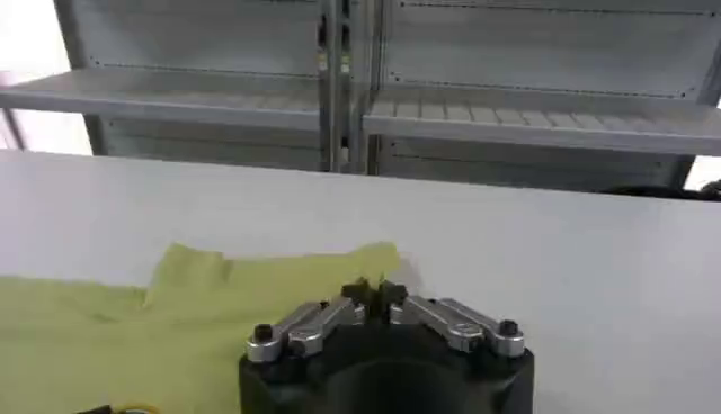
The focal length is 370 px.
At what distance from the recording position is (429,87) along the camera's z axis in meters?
1.031

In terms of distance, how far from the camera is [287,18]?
1.079 metres

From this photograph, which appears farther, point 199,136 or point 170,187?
point 199,136

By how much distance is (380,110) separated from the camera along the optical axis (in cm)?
80.9

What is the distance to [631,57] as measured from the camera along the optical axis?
3.273 ft

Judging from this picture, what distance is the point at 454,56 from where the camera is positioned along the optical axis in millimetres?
1060

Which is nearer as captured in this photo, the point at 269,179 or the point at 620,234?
the point at 620,234

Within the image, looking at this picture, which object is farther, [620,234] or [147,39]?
[147,39]

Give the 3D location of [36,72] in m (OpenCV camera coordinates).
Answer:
(-1.228, -0.530, 1.383)

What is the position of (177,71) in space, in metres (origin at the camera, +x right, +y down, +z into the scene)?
(-0.572, -0.435, 1.130)

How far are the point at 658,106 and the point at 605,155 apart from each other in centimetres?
19.7

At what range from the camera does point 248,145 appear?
4.100 ft

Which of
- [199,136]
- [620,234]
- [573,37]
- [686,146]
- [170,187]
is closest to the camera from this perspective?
[620,234]

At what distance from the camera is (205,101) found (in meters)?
0.853

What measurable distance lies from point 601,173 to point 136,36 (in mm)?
1503

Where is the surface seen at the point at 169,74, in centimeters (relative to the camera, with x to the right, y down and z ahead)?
(-57.2, -40.8, 108.3)

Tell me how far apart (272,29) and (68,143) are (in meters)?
0.986

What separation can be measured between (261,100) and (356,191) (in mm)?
615

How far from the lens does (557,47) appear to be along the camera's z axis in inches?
39.84

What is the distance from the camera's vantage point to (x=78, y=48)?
3.903ft

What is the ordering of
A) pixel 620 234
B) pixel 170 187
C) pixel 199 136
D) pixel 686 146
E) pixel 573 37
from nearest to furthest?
pixel 620 234, pixel 170 187, pixel 686 146, pixel 573 37, pixel 199 136

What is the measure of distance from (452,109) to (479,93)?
192 millimetres

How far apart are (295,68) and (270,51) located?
89mm
